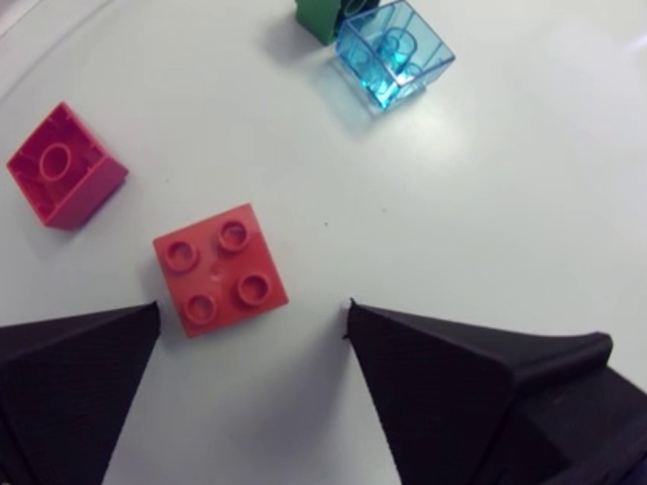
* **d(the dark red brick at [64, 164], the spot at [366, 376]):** 4.7 in
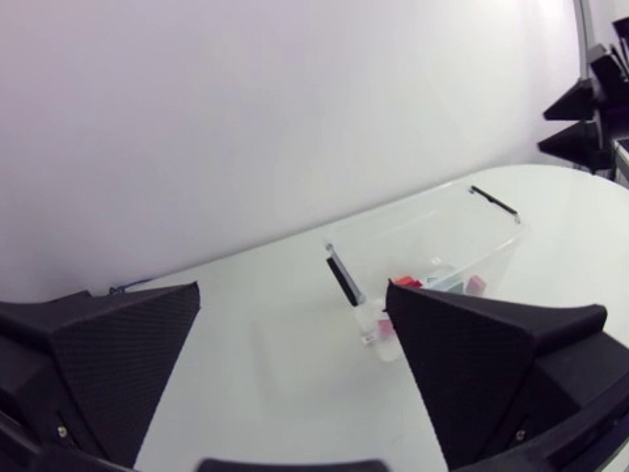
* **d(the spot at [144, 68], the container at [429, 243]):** 26.2 in
